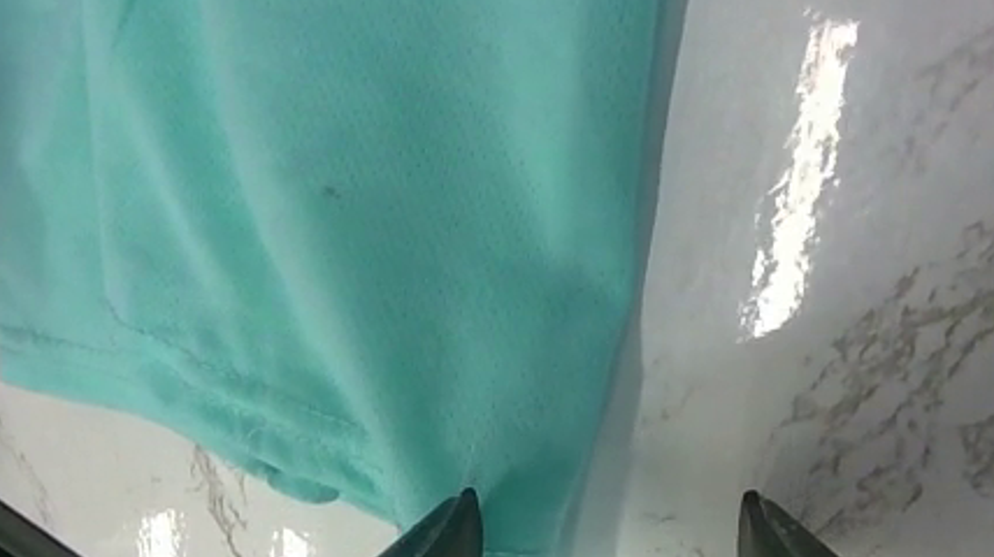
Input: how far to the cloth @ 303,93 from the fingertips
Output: 91 millimetres.
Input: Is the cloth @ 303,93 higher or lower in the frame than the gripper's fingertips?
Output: Higher.
